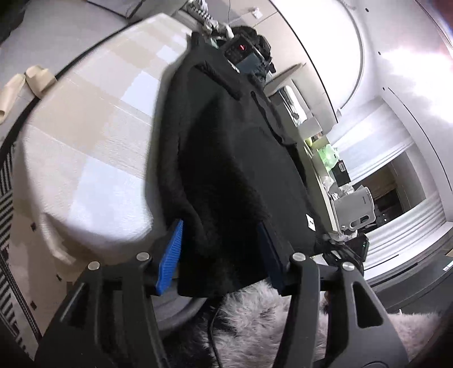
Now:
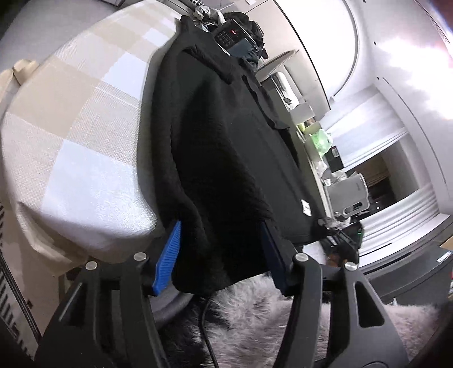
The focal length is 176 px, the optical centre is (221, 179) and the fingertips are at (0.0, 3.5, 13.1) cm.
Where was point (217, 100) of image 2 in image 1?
[225, 115]
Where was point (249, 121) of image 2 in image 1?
[256, 136]
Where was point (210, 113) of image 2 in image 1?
[217, 128]
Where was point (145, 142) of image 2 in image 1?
[154, 155]
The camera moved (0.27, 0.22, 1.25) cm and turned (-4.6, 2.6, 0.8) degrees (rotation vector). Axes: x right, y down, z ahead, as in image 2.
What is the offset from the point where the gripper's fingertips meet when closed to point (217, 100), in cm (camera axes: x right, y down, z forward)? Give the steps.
Match in image 1: (225, 115)
Lens distortion: small
Without the rotation = (225, 115) rotated by (4.6, -2.6, -0.8) degrees = (216, 98)
Shift in y = 98 - 100 = -2 px, too small to triangulate
Depth by eye ~ 21.3 cm
Right of the camera ~ -0.6 cm
Down from the camera ~ -10.4 cm
Offset = (right, down, depth) - fingertips = (-0.6, -10.4, 21.3) - (0.0, 3.5, 13.1) = (-0.6, -13.9, 8.2) cm
Would closing now pinch that exact spot? no
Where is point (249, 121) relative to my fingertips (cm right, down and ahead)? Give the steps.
Match in image 1: (256, 136)
Lens distortion: small
Without the rotation = (256, 136) rotated by (4.6, -2.6, -0.8) degrees = (248, 121)
Shift in x = 248 - 249 = -1 px, too small to triangulate
Depth by eye ~ 32.0 cm
Right of the camera ~ 5.2 cm
Down from the camera ~ -11.0 cm
Offset = (right, down, depth) - fingertips = (5.2, -11.0, 32.0) - (0.0, 3.5, 13.1) = (5.2, -14.5, 18.9) cm
Would closing now pinch that exact spot? no
